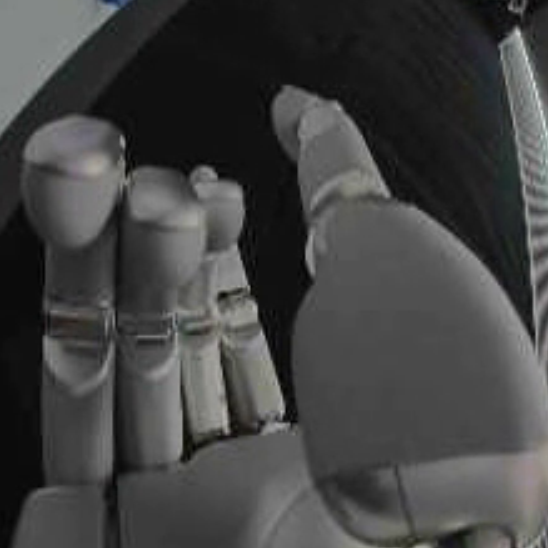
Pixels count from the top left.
**Tell me the distance between the camera and the surface at (414, 161).
Options: 121.9 centimetres | 64.0 centimetres | 442.3 centimetres | 232.2 centimetres**
121.9 centimetres

**Along the optical axis, what's the offset from the surface at (404, 163) to the surface at (536, 261)?
Options: 37.6 centimetres | 61.5 centimetres | 100.4 centimetres | 23.0 centimetres**
37.6 centimetres

**What depth does the camera see the surface at (18, 93) at?
Options: 1.9 centimetres | 8.4 centimetres | 3.9 centimetres | 17.8 centimetres**
17.8 centimetres

